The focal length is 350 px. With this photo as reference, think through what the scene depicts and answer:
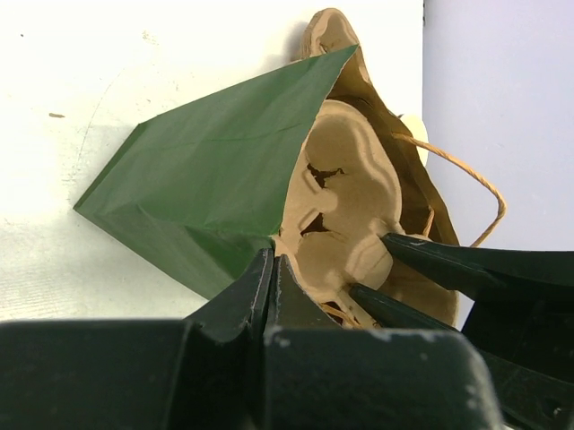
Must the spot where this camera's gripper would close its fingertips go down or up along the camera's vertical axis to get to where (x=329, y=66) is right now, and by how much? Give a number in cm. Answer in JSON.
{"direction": "up", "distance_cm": 9.3}

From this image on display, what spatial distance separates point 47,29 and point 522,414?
17.17 inches

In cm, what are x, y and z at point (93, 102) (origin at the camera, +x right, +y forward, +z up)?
(-18.7, 34.2, 11.4)

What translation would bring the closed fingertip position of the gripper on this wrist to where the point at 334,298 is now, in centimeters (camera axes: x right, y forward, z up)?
(3.5, 6.9, -3.2)

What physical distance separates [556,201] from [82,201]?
787 millimetres

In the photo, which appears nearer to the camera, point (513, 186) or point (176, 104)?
point (176, 104)

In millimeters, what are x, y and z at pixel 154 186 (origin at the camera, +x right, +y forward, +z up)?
(-88, 236, 22)

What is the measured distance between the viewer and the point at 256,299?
0.091 meters

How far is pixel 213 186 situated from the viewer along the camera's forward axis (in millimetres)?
184

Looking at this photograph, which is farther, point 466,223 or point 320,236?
point 466,223

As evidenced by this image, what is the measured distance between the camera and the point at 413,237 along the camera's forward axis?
0.731ft

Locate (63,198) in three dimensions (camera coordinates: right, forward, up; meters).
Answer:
(-0.209, 0.329, 0.019)

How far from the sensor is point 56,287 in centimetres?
32.8

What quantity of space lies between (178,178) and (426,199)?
16.8 centimetres

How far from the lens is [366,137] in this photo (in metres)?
0.211

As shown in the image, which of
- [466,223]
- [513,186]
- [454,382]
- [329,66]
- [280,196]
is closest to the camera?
[454,382]

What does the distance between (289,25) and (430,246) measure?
1.404ft

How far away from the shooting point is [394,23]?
700 mm

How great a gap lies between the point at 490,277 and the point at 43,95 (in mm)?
380

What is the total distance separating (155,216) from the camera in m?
0.207

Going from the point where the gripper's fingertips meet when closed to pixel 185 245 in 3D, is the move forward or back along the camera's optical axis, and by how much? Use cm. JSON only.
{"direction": "forward", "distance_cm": 5.3}

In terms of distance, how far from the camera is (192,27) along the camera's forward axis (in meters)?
0.408

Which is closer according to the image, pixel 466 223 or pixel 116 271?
pixel 116 271

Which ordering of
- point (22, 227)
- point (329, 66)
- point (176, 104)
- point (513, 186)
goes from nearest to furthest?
point (329, 66)
point (22, 227)
point (176, 104)
point (513, 186)

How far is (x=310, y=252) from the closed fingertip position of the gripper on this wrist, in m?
0.091

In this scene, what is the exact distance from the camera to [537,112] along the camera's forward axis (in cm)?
68.0

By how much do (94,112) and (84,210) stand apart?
0.100 metres
